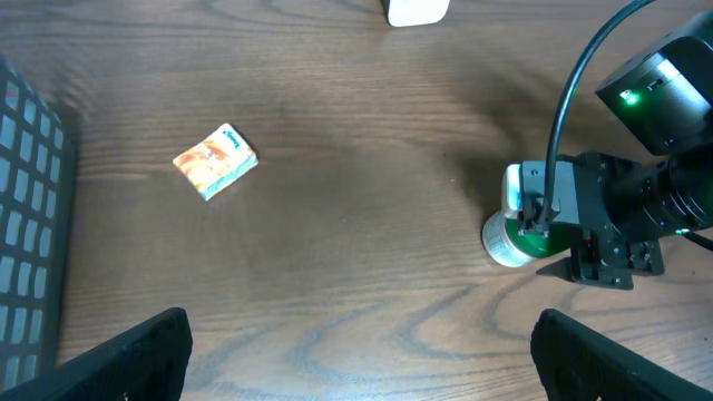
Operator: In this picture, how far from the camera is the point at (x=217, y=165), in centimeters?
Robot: Around 38.7 centimeters.
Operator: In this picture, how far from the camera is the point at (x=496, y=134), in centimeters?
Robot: Around 48.4 centimeters.
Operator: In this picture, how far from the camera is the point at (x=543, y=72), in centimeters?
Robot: Around 53.0 centimeters.
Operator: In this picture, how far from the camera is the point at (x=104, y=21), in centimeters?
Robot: Around 46.8 centimeters.
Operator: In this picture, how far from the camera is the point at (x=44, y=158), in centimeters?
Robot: Around 33.1 centimeters.
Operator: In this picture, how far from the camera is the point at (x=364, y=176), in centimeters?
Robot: Around 44.0 centimeters.
